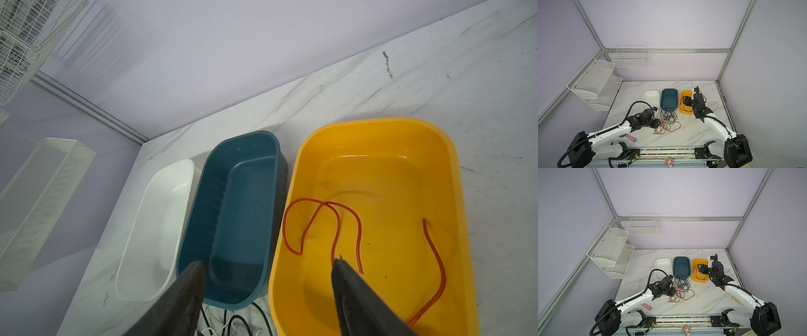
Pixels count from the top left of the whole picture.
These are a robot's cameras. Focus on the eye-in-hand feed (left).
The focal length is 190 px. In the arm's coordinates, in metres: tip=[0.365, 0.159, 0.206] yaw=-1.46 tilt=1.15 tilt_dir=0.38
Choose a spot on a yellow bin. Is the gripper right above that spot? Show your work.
Yellow bin: at (378, 128)
Going straight down, the gripper lands at: (343, 287)
Error right in the image: about 0.091 m
Error up in the image: about 0.154 m
Image right, in the arm's axes = (cos(yaw), sin(yaw)) = (cos(-1.46), sin(-1.46)) = (0.111, -0.994)
Image up, in the arm's axes = (-sin(yaw), cos(yaw)) = (0.994, 0.111)
Move = error right * image right + error up * image up = 0.091 * (0.111, -0.994) + 0.154 * (0.994, 0.111) = (0.163, -0.073) m
Goal = tip + move = (0.365, 0.159) + (0.163, -0.073) = (0.528, 0.086) m
Distance to move = sqrt(0.163^2 + (-0.073)^2) = 0.179 m
Lined up (within 0.02 m)? 0.179 >= 0.02, so no
